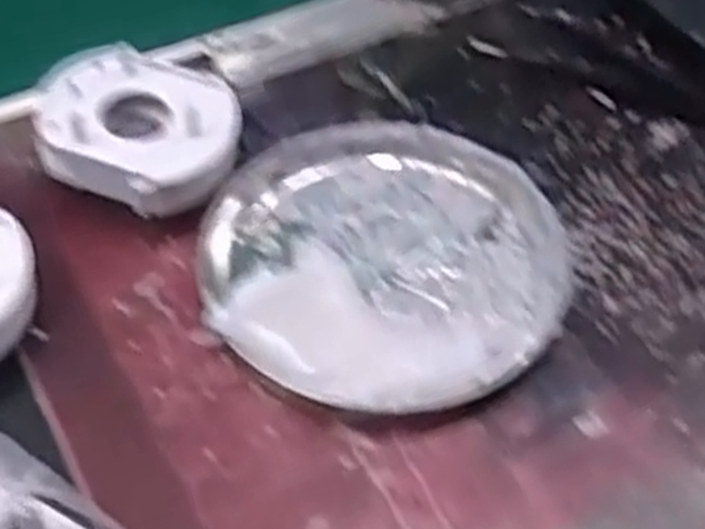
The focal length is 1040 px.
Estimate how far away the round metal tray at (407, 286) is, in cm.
37.8
